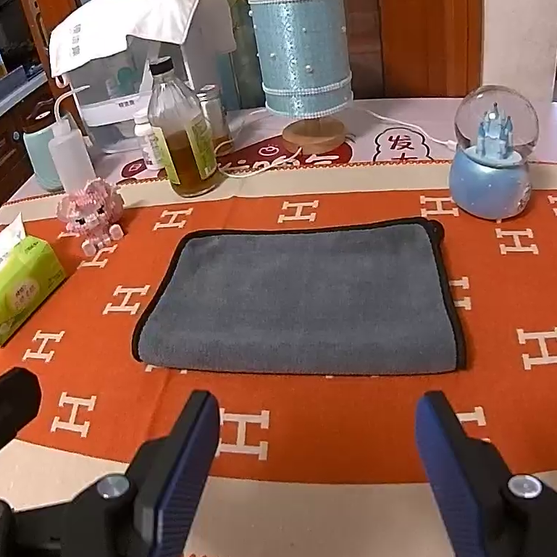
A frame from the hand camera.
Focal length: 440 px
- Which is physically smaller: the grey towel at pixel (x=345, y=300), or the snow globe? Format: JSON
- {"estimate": "snow globe"}
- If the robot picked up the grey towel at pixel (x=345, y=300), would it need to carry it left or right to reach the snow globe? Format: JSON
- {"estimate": "right"}
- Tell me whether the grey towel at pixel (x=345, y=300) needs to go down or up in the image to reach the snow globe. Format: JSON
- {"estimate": "up"}
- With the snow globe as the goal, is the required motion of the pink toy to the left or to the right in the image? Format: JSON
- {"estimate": "right"}
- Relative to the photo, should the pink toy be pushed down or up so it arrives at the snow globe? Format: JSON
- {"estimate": "up"}
